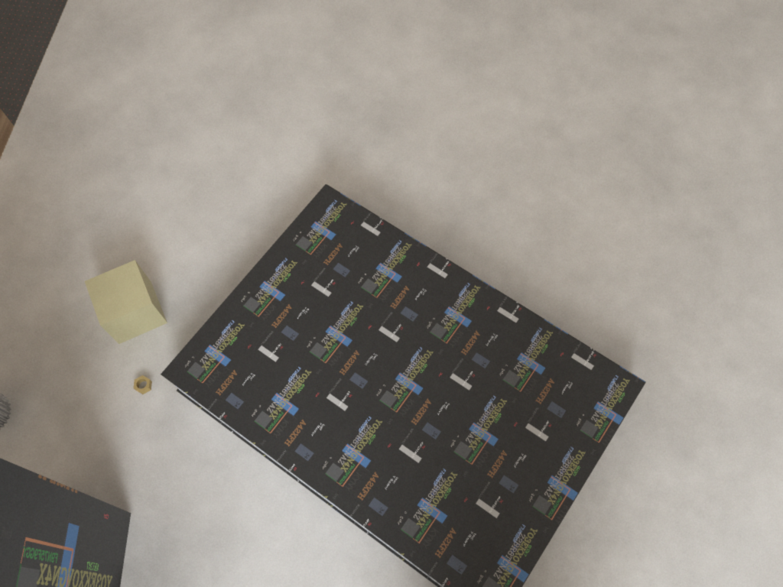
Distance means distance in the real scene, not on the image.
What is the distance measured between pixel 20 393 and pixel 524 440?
0.311 metres

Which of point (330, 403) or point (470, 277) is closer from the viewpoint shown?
point (330, 403)

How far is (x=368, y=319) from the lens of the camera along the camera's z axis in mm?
454

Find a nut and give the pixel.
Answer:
[141, 380]

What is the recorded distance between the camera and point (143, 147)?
1.796 feet

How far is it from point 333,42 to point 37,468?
36.5 centimetres

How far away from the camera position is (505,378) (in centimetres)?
43.7

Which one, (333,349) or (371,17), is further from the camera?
(371,17)

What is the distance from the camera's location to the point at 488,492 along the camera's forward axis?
0.412 meters

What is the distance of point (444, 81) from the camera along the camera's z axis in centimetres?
56.7

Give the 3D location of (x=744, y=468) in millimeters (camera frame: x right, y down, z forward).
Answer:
(208, 103, 448)

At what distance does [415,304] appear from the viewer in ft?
1.500

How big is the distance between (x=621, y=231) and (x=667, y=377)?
104 mm

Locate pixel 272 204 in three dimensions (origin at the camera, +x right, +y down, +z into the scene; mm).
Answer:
(-82, -62, 526)

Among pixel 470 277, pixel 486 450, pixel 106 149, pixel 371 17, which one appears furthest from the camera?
pixel 371 17

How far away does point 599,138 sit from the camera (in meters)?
0.543

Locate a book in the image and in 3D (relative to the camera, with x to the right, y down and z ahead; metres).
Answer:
[407,394], at (0.009, 0.058, 0.435)

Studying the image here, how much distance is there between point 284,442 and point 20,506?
0.144 meters

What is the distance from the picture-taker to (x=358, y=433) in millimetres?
426
